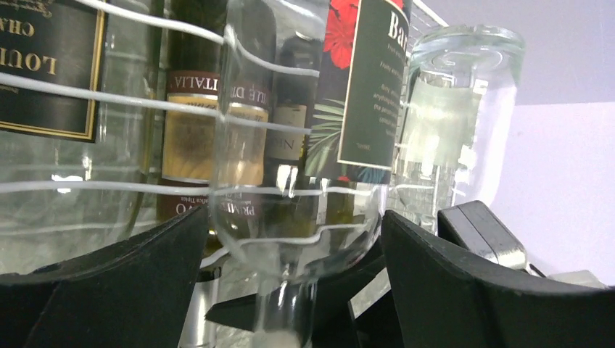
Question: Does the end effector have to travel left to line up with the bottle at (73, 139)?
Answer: yes

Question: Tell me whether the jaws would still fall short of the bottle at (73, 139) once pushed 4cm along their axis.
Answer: no

